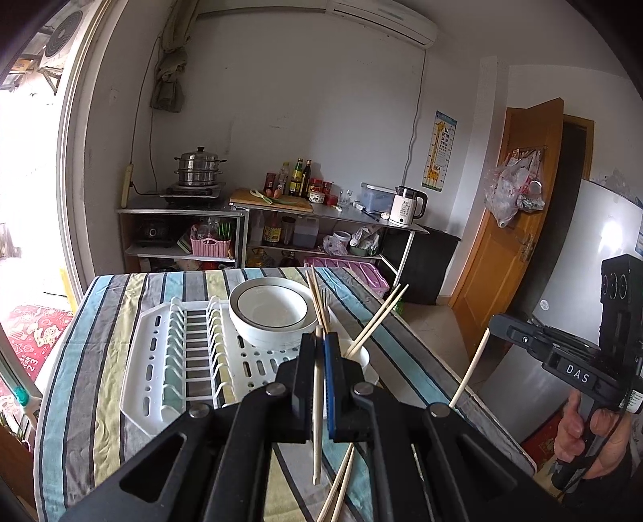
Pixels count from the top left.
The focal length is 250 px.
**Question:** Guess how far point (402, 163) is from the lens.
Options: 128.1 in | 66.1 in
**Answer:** 66.1 in

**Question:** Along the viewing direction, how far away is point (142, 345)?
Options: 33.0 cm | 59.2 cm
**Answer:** 33.0 cm

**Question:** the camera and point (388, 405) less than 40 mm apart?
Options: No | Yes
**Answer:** No

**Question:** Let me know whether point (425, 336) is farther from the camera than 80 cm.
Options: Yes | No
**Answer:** Yes

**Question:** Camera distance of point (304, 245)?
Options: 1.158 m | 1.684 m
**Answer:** 1.684 m

